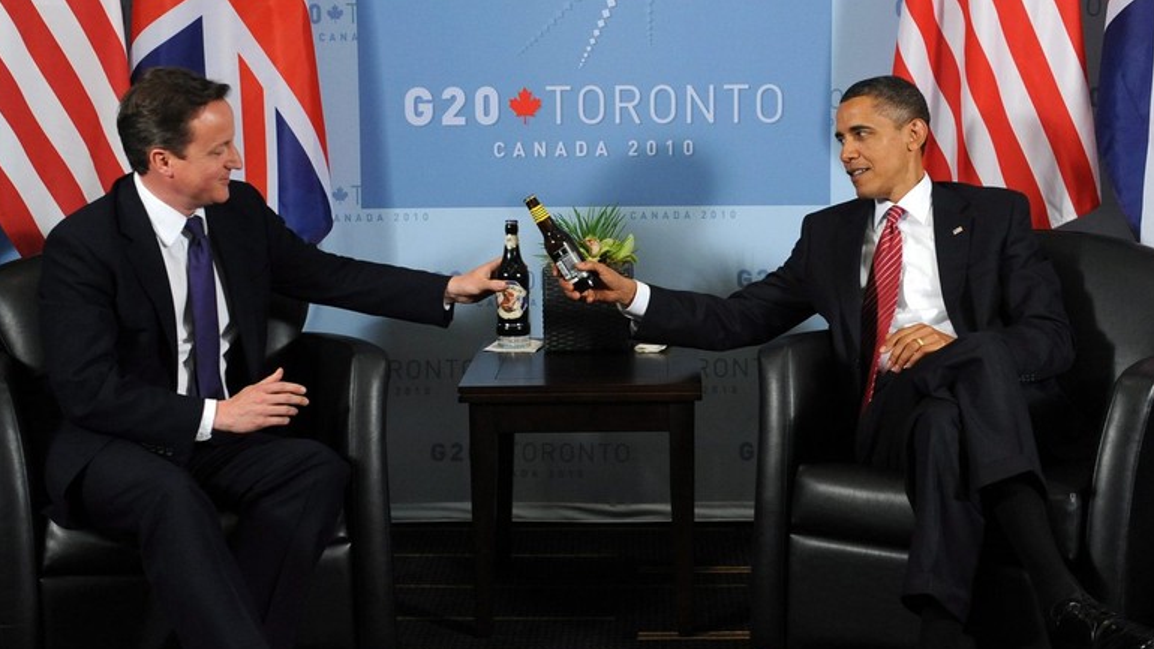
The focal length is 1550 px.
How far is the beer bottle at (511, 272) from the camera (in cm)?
374.6
